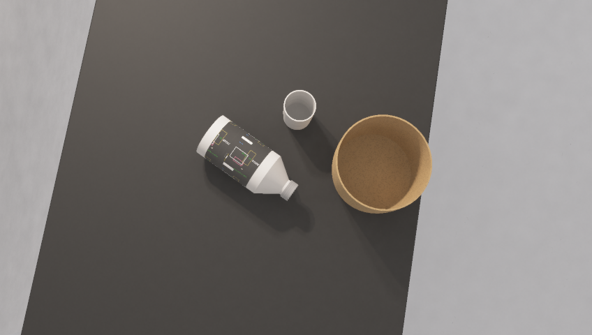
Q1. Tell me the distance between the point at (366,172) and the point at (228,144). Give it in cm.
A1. About 22.9 cm.

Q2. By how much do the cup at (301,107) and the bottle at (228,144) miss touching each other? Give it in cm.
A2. About 5.1 cm.

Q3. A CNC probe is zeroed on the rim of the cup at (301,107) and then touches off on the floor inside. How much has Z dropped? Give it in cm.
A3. About 6.6 cm.

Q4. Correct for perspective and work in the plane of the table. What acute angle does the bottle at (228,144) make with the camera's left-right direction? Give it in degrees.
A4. About 35°.

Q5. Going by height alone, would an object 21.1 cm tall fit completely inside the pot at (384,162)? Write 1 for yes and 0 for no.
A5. 0

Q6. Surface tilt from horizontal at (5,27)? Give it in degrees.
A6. About 90°.

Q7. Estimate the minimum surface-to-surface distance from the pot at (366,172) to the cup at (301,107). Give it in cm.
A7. About 5.6 cm.

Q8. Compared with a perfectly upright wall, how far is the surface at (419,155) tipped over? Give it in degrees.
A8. About 3°.

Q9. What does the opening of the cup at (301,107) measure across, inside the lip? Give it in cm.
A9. About 4.5 cm.

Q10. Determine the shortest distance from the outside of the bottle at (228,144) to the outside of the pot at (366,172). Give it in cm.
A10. About 5.4 cm.

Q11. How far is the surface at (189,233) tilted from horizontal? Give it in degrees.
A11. About 0°.

